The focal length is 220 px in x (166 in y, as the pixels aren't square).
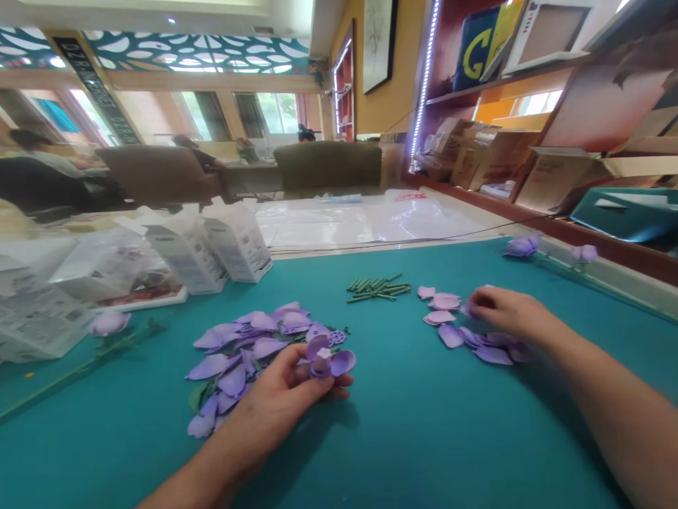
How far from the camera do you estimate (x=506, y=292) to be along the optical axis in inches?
11.32

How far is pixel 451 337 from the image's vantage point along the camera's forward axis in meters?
0.328

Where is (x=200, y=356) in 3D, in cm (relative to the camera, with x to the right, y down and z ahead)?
(-20.2, 19.9, 33.8)

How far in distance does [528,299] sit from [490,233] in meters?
0.527

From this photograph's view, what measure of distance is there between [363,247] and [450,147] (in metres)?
0.831

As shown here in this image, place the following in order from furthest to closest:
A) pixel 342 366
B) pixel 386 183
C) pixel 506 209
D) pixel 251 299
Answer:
pixel 386 183, pixel 506 209, pixel 251 299, pixel 342 366

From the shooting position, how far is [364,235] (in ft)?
2.462

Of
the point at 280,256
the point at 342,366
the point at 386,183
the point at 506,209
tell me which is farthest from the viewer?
the point at 386,183

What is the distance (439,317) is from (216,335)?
1.203 ft

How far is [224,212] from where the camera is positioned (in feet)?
1.480

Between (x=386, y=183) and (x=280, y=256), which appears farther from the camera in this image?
(x=386, y=183)

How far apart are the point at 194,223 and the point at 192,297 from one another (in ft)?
0.686

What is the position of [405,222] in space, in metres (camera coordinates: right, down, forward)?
(0.247, -0.156, 0.811)

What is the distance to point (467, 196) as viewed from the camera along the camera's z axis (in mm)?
896

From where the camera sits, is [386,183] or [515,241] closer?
[515,241]

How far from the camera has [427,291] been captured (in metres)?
0.433

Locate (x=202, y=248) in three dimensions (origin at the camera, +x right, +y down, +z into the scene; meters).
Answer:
(-0.256, -0.016, 0.438)

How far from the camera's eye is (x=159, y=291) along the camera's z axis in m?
0.495

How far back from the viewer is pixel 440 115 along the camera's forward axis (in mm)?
1123

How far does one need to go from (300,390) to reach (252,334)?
0.184 meters

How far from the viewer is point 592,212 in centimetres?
48.8

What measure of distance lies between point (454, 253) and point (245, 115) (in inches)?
313.18
